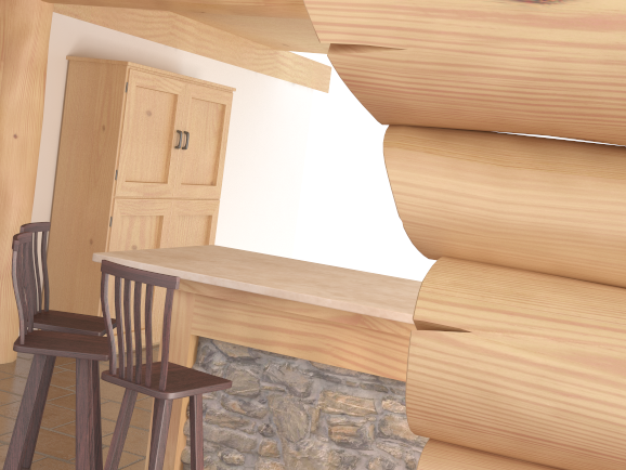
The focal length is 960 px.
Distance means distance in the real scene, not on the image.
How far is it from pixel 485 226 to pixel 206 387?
6.28 feet

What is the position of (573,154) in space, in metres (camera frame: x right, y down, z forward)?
(0.63, -0.19, 2.33)

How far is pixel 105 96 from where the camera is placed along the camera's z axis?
25.0 feet

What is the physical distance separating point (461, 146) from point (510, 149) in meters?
0.12

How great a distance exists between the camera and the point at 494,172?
2337mm

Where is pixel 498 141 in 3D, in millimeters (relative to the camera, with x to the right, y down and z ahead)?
(463, -234, 2406)

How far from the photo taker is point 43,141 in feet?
25.1

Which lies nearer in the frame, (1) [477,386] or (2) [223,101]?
(1) [477,386]

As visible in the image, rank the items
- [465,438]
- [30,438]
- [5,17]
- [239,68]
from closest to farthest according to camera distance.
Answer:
1. [465,438]
2. [30,438]
3. [5,17]
4. [239,68]

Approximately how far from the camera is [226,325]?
174 inches

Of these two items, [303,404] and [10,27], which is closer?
[303,404]

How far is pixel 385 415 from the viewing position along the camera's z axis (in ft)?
13.8

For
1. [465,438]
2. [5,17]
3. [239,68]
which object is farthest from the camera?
[239,68]

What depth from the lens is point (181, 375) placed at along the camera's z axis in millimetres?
4064

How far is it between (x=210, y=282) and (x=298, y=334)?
454 mm

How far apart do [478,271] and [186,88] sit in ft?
20.8

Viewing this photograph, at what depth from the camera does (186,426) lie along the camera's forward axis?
456 cm

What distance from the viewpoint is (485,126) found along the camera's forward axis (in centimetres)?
236

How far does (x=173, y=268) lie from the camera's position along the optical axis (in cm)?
438

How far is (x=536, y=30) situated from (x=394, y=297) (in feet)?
7.70

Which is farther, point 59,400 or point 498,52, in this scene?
point 59,400

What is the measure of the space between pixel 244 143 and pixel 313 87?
6.34 feet

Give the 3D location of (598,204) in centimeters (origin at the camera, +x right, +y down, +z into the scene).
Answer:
(66, -7, 223)
